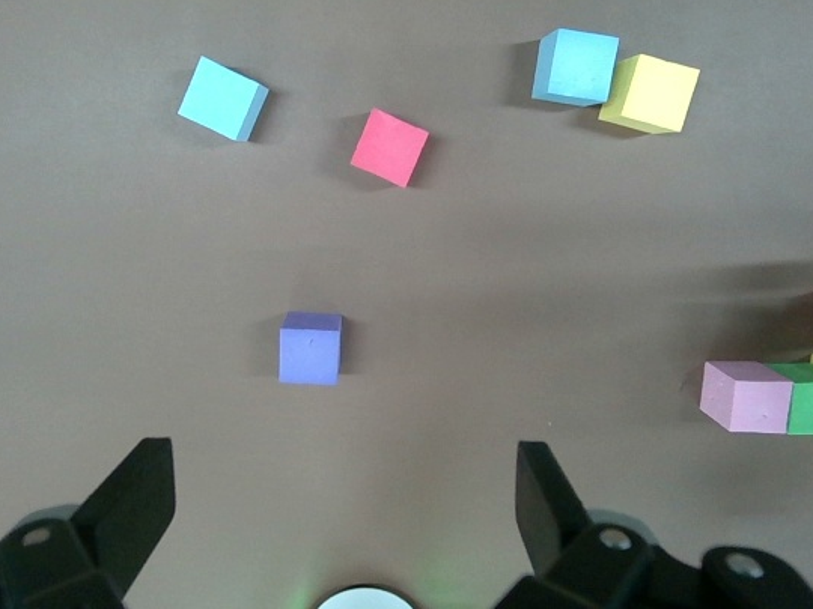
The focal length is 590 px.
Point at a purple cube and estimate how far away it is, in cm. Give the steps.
Pixel: (307, 334)
Opposite edges: (308, 382), (312, 313)
Size in the image = sqrt((312 - 308)^2 + (382 - 313)^2) = 69 px
True size: about 7.4 cm
Distance from the camera = focal length * true size / size in the image = 590 * 7.4 / 69 = 63.3 cm
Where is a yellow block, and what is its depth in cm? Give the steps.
Pixel: (652, 89)
Opposite edges: (613, 84), (689, 105)
Size in the image = sqrt((689 - 613)^2 + (105 - 84)^2) = 79 px
True size: about 7.3 cm
Distance from the camera = focal length * true size / size in the image = 590 * 7.3 / 79 = 54.5 cm
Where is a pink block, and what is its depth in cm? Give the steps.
Pixel: (392, 143)
Opposite edges: (362, 136), (417, 160)
Size in the image = sqrt((417 - 362)^2 + (160 - 136)^2) = 60 px
True size: about 5.8 cm
Distance from the camera = focal length * true size / size in the image = 590 * 5.8 / 60 = 57.0 cm
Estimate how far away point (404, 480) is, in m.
0.692
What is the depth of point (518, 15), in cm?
60.3
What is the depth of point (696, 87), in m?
0.619
